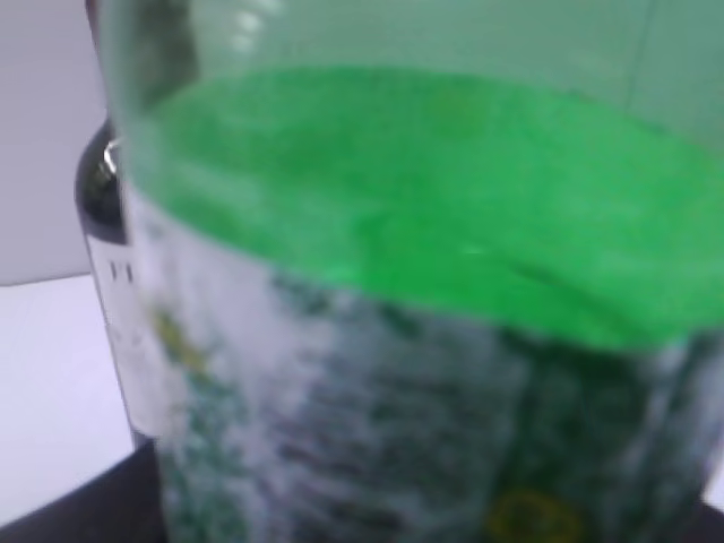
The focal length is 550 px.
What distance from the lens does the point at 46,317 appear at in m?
0.345

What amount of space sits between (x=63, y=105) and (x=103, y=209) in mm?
223

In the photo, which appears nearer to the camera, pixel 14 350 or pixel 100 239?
pixel 100 239

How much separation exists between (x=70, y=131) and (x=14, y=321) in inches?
5.04

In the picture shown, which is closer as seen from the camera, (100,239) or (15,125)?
(100,239)

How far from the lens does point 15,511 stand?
9.20 inches

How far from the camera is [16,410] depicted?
11.15 inches

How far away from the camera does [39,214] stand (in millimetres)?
388

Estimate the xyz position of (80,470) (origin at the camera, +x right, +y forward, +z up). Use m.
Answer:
(-0.127, 0.250, -0.096)

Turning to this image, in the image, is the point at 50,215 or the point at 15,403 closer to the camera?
the point at 15,403

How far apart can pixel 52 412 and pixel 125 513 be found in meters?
0.256

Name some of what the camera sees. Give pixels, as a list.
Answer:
- sprite [429,283]

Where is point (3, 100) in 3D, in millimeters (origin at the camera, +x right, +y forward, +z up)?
(-226, 349, 97)

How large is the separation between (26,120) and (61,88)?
0.031 meters

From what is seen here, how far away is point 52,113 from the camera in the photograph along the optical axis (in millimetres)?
364

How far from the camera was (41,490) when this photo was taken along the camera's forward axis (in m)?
0.243

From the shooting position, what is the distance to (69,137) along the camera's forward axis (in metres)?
0.374

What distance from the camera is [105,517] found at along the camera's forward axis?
0.065 metres
